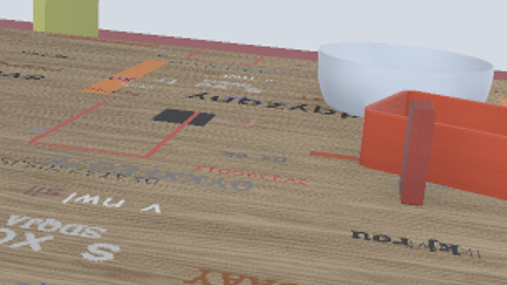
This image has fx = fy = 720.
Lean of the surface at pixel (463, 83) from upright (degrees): 2
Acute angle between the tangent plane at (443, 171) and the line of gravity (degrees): 0
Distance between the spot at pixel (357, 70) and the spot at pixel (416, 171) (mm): 190
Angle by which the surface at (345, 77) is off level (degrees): 85
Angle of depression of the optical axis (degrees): 16
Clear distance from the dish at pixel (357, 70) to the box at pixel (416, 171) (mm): 149
